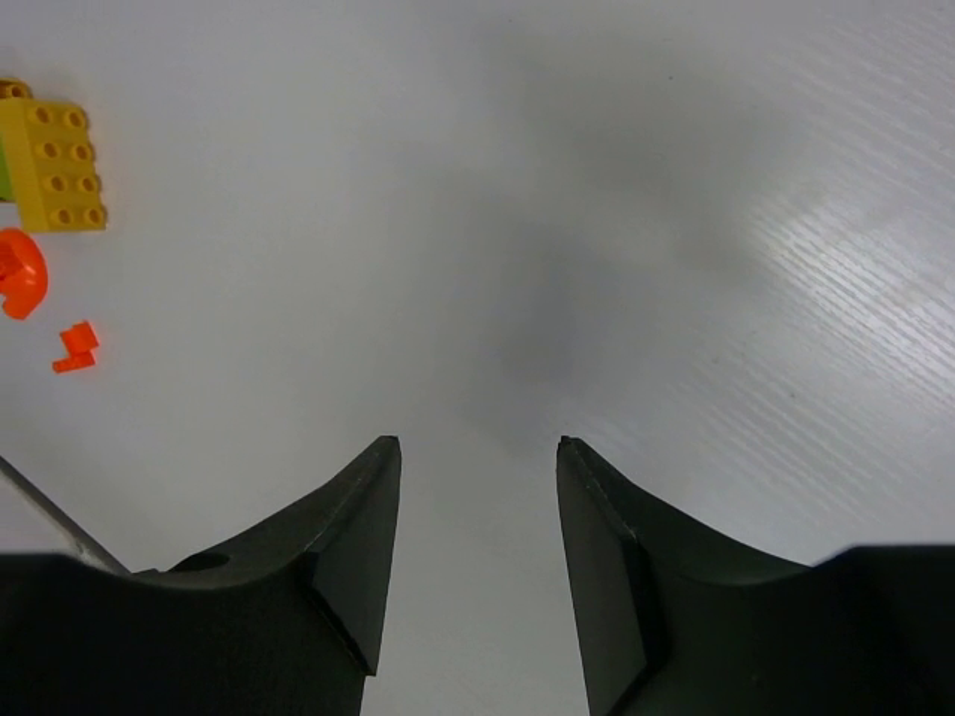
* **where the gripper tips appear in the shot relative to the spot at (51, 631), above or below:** above
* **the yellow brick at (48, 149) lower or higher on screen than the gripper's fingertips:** higher
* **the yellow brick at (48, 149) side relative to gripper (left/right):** left
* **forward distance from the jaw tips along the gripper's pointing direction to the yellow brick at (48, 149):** 192mm
